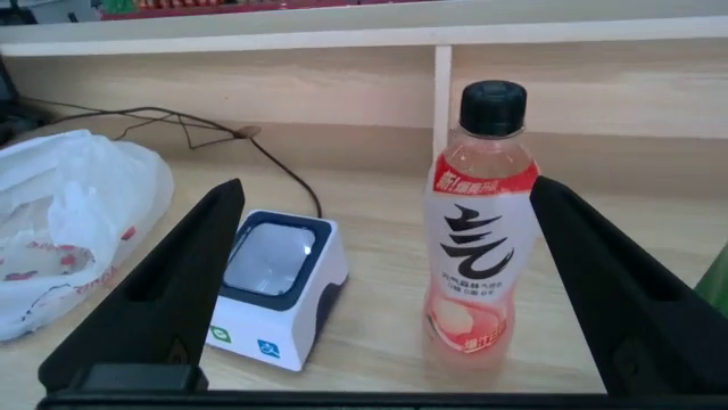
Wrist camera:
How big is the depth gap between the spot at pixel column 24, row 292 and the spot at pixel column 233, row 319? Report lengths in cm. approx. 5.4 cm
How much distance lies between the spot at pixel column 192, row 125 and the spot at pixel column 407, row 275, point to point? Report lengths in cm. approx. 51.4 cm
Guess how far the spot at pixel column 248, row 283 is from the lens. Report lengths in cm. approx. 29.7 cm
Estimate how far from the lens the spot at pixel column 192, row 125 is. Report lengths in cm. approx. 67.3 cm
Tell me how far it is between the spot at pixel column 537, row 386 and the spot at pixel column 248, row 283. Report lengths in cm. approx. 23.0 cm
